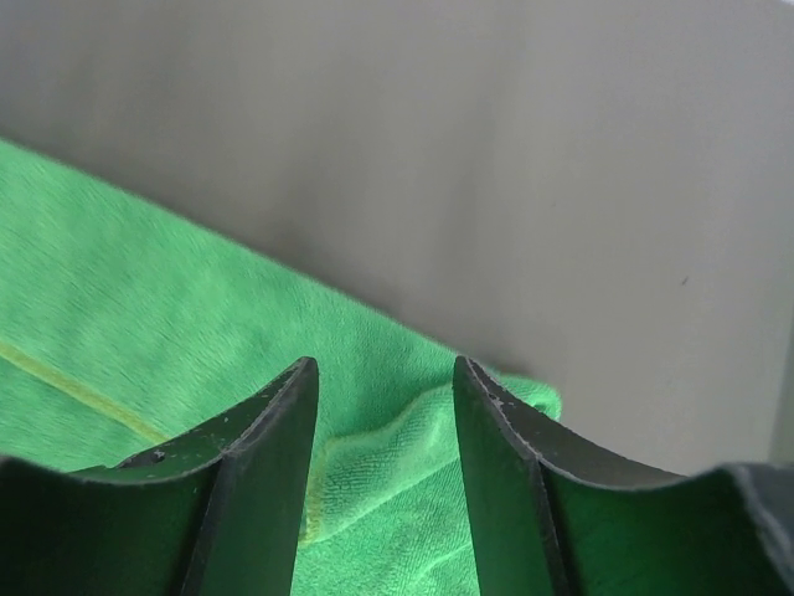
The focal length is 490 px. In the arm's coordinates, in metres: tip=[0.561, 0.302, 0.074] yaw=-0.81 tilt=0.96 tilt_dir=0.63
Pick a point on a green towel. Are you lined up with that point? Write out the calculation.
Green towel: pixel (142, 322)
Where the gripper would land if it went straight down: (366, 361)
Offset right in the picture ≈ -0.082 m
Offset up in the picture ≈ 0.015 m
Picture right, in the arm's axes = (cos(yaw), sin(yaw)) = (cos(-0.81), sin(-0.81)) = (0.689, -0.724)
Picture up, in the arm's axes = (-sin(yaw), cos(yaw)) = (0.724, 0.689)
Move = offset right * picture right + offset up * picture up = -0.082 * (0.689, -0.724) + 0.015 * (0.724, 0.689) = (-0.046, 0.070) m
New position = tip + move = (0.561, 0.302) + (-0.046, 0.070) = (0.515, 0.372) m
Length of the move = sqrt((-0.046)^2 + 0.070^2) = 0.084 m
Lined up (within 0.02 m)? 0.084 >= 0.02, so no
